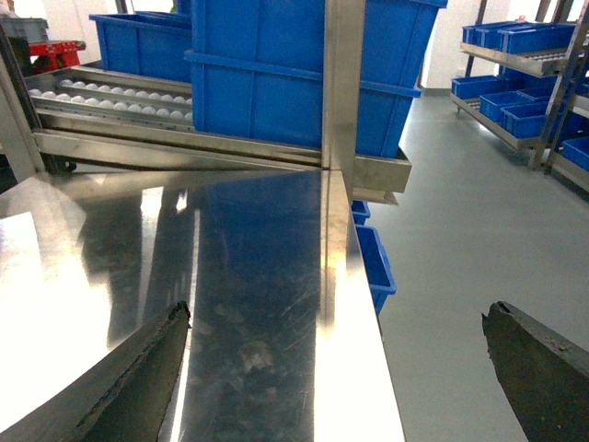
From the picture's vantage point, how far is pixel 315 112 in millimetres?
771

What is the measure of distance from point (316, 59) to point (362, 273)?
0.472 meters

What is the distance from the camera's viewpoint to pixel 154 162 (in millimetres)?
759

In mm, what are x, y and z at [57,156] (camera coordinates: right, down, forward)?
(-504, -151, 758)

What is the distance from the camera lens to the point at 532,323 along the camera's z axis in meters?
0.085

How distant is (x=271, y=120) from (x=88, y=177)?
379 millimetres

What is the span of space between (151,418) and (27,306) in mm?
409

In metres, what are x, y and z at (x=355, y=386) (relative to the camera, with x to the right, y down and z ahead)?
(0.046, 0.133, 0.311)

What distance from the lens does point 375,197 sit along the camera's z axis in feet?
2.793

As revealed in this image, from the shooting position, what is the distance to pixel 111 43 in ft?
3.704

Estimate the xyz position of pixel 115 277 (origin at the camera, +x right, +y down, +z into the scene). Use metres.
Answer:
(-0.222, 0.059, 0.440)

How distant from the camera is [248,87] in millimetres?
751

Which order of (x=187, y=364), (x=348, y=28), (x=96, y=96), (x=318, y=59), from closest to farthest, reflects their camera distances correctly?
(x=187, y=364) → (x=348, y=28) → (x=318, y=59) → (x=96, y=96)

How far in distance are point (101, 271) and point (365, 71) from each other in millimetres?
584

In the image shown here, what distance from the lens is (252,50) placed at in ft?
2.356

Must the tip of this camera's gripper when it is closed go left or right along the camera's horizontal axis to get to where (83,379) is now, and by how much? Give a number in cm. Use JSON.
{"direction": "left", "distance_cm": 5.2}

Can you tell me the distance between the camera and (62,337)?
35.8 centimetres

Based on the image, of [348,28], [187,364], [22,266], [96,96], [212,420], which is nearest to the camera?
[212,420]

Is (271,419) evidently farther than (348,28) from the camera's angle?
No

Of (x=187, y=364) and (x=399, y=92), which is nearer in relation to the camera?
(x=187, y=364)

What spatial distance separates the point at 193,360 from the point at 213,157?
1.663 ft

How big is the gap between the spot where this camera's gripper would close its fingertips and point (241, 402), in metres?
0.236

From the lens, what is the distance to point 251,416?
0.943 ft

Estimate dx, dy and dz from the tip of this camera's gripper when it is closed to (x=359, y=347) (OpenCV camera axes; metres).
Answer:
(0.046, 0.089, 0.246)

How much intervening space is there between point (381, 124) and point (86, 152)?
23.84 inches

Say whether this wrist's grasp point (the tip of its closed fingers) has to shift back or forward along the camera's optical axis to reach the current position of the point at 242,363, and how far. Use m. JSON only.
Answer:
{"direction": "forward", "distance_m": 0.231}
